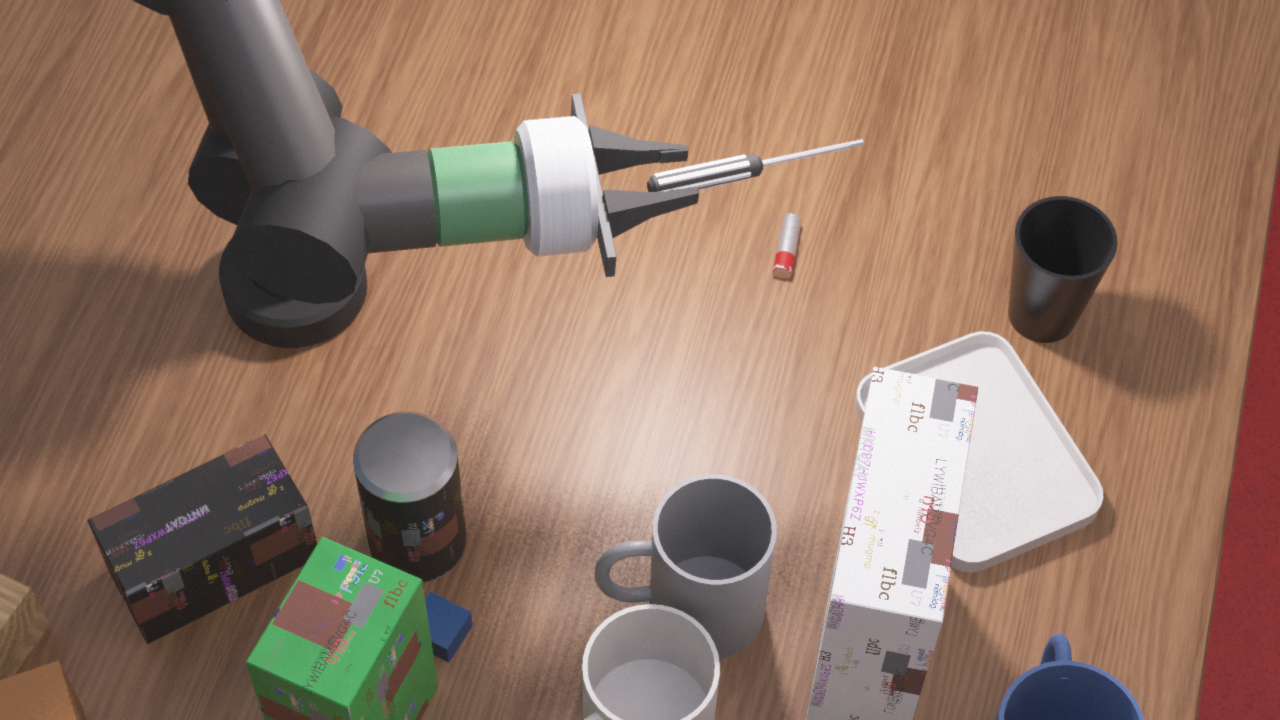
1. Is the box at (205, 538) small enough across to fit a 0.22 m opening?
yes
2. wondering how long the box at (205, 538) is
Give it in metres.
0.13 m
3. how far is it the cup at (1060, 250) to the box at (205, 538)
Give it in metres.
0.63 m
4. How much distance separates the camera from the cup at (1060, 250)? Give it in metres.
1.56 m
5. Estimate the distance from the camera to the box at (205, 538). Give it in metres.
1.40 m
